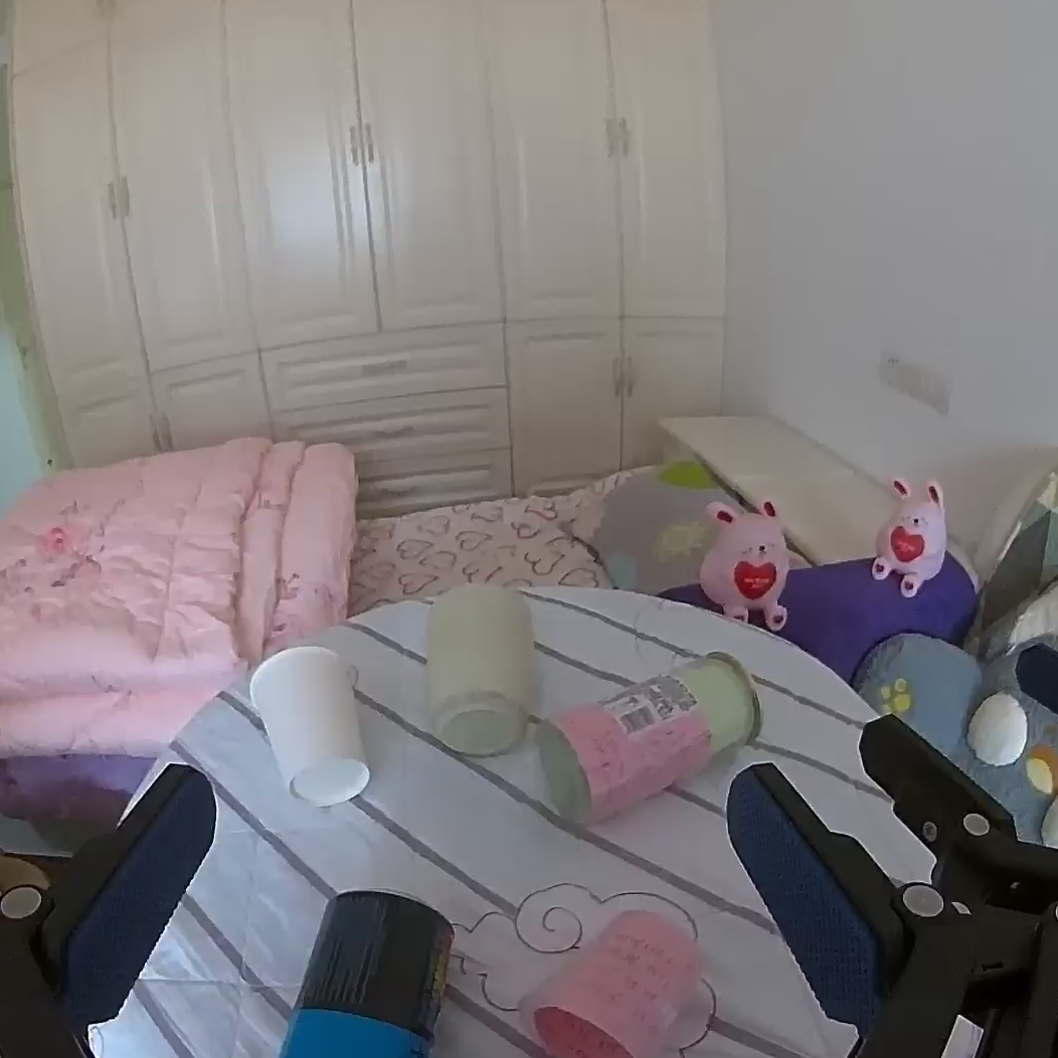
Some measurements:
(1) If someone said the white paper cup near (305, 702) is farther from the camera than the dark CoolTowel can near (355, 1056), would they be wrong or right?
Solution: right
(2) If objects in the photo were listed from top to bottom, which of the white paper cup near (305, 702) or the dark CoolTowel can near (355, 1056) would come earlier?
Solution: the white paper cup
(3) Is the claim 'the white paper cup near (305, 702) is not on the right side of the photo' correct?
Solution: yes
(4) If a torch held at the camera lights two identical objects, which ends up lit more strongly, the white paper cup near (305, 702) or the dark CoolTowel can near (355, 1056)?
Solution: the dark CoolTowel can
